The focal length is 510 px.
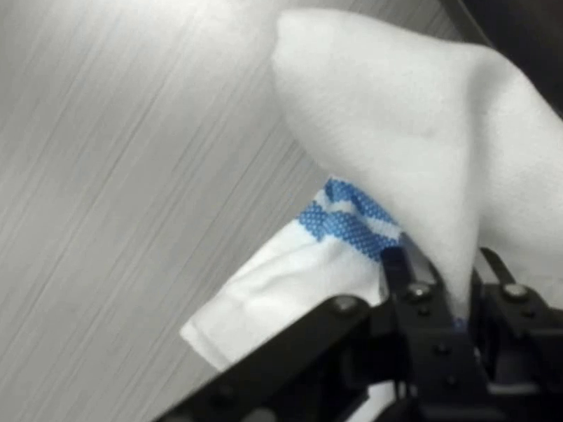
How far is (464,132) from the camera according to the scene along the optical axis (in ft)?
0.47

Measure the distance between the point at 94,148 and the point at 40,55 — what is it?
0.156ft

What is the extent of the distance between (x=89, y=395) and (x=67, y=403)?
0.53 inches

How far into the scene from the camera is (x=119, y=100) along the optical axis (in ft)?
0.81

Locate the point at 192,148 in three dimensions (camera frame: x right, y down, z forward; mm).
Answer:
(-41, -29, 245)

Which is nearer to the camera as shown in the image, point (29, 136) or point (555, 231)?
point (555, 231)

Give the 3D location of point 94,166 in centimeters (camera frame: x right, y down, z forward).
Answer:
(-8.8, -2.1, 25.6)

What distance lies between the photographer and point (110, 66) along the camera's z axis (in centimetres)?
24.6

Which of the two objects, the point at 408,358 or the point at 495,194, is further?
the point at 495,194

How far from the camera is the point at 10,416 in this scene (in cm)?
28.9

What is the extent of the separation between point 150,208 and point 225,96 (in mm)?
64

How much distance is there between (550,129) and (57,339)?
250 millimetres

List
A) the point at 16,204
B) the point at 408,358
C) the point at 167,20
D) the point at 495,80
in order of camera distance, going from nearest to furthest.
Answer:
the point at 408,358 → the point at 495,80 → the point at 167,20 → the point at 16,204

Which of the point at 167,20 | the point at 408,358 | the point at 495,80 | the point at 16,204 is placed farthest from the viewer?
the point at 16,204

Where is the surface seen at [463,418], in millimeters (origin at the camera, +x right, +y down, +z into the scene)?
(28, 32, 76)

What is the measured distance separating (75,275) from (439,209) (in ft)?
0.64

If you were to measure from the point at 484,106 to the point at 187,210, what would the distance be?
15.1 centimetres

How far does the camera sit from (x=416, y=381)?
8.8 cm

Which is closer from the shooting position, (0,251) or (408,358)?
(408,358)

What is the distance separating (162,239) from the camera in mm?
256

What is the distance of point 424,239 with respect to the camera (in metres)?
0.15

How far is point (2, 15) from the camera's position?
9.88 inches

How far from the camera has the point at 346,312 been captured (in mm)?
115
